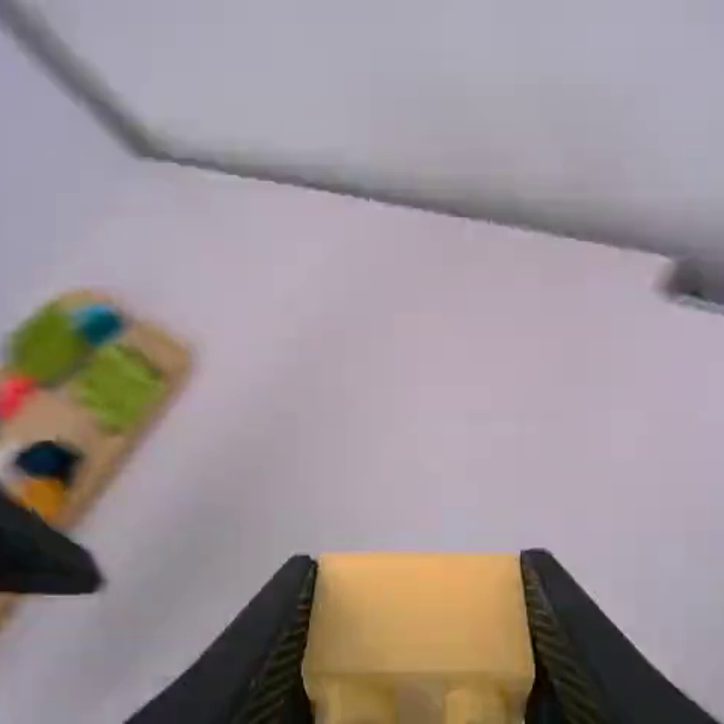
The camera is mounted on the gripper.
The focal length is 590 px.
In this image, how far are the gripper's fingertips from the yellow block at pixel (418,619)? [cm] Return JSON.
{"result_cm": 1.1}
